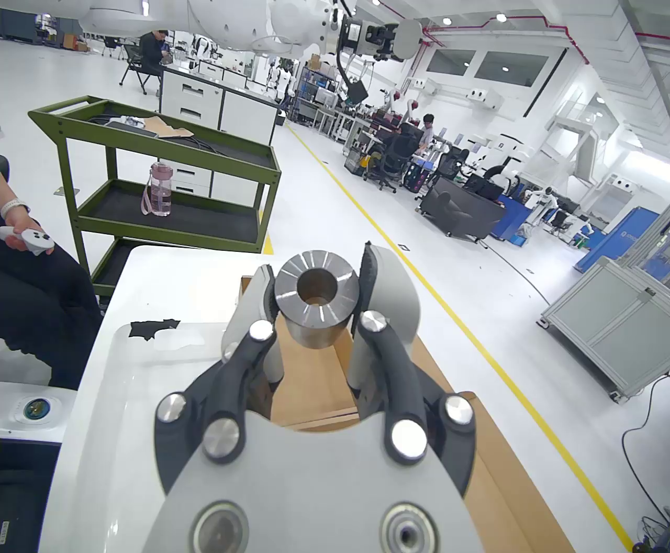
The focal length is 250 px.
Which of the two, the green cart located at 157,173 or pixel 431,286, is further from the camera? pixel 431,286
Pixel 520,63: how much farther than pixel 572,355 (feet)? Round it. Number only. 8
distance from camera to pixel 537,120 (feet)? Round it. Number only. 15
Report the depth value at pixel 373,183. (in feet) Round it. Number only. 13
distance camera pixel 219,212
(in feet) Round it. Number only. 4
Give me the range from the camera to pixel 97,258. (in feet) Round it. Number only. 4
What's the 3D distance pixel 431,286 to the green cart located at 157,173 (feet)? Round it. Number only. 7
